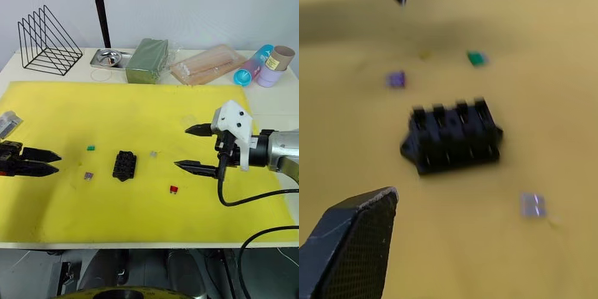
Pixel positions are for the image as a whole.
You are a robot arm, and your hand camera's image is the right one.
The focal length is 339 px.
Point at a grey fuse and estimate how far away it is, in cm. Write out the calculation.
Pixel: (533, 205)
Opposite edges: (520, 205), (545, 205)
Apparent size = 545 − 520 = 25 px
Actual size ≈ 1.6 cm
Distance from the camera = focal length × actual size ÷ apparent size = 339 × 1.6 ÷ 25 = 21.7 cm
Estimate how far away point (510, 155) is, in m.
0.259
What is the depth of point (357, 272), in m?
0.070
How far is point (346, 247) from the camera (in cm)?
6.5
